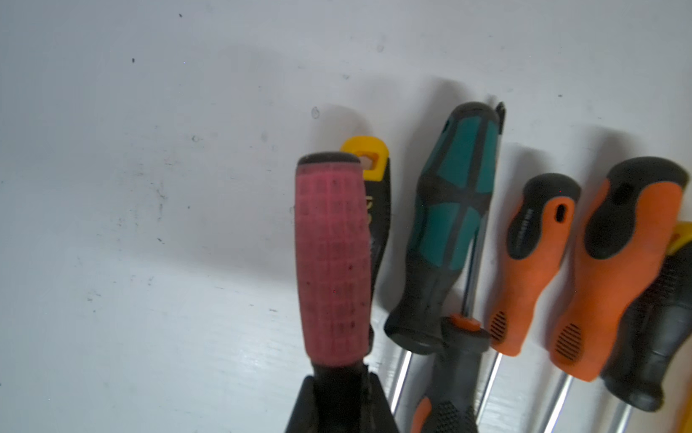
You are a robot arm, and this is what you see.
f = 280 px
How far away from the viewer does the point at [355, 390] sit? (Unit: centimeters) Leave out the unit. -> 7.6
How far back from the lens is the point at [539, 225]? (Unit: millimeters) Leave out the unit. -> 128
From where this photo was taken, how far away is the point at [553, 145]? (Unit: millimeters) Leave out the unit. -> 150
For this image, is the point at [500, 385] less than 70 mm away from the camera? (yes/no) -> No
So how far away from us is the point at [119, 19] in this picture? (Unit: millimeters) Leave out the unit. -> 143
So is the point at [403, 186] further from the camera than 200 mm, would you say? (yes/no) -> No
